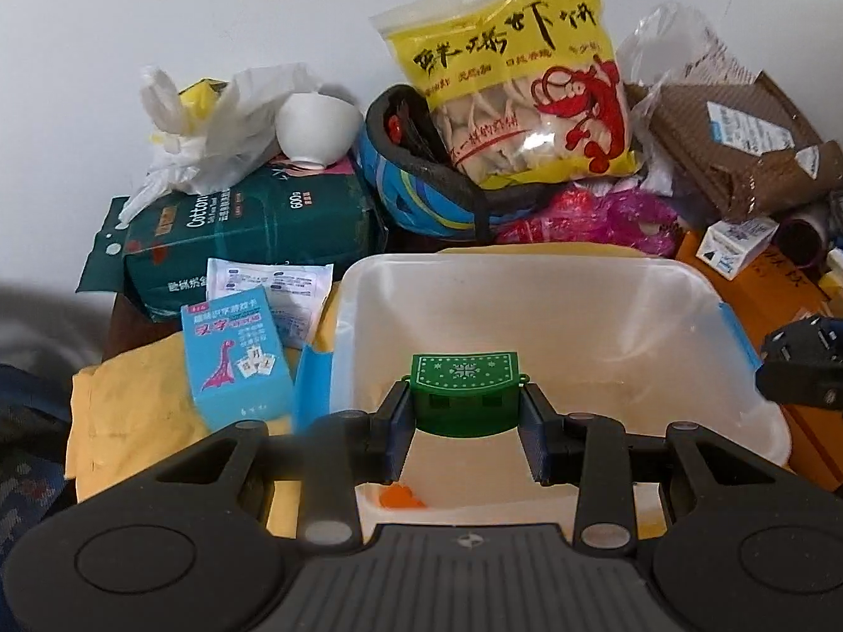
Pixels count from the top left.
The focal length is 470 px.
Question: In image terms, which way, left or right, should the gripper shift to go from the brown parcel over to the green cotton pack?
Answer: Left.

Question: Counting items across the picture from one side, which side, left or right, should you count from for the blue helmet to be counted before the green cotton pack?
Answer: Right.

Question: If the blue helmet were turned to face the brown parcel, would it be facing to the left or right in the photo?
Answer: Right.

